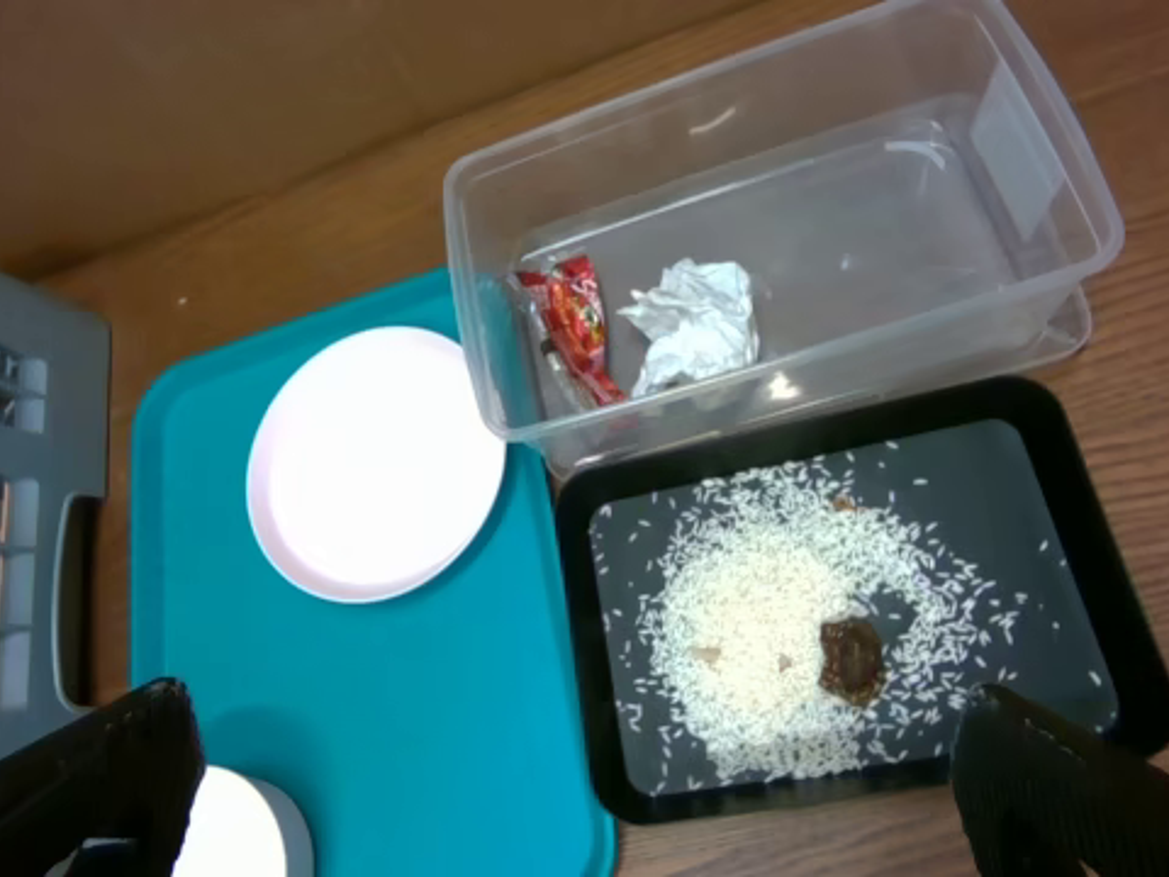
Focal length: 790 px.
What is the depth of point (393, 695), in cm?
48.0
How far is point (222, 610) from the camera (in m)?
0.53
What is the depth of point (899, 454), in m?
0.44
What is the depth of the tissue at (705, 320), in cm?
47.8
